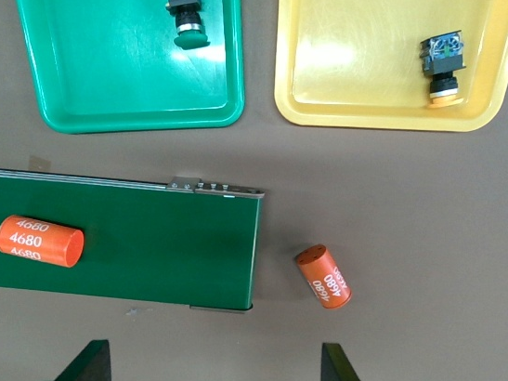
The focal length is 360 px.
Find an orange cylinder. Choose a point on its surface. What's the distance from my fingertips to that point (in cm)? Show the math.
Where the fingertips would meet: at (219, 351), depth ≈ 16.4 cm
Orange cylinder: at (29, 238), depth ≈ 41.8 cm
Forward = object depth - fingertip depth = 41.8 - 16.4 = 25.4 cm
Right of the fingertips ≈ -24.0 cm
Down from the fingertips ≈ -3.9 cm
Distance = √(forward² + right² + down²) = √(25.4² + (-24.0)² + (-3.9)²) = 35.2 cm
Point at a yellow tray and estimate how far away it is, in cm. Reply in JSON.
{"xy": [348, 65], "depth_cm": 43.1}
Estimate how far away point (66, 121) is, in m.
0.450
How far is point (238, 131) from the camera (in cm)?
46.3
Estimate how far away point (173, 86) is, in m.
0.447
